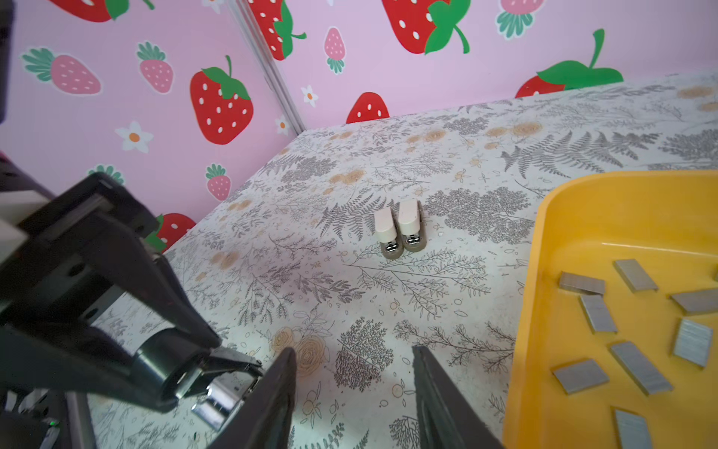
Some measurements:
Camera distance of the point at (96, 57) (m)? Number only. 0.503
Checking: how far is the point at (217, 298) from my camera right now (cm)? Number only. 38.1
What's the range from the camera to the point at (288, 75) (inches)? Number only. 30.7
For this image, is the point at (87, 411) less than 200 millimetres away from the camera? No
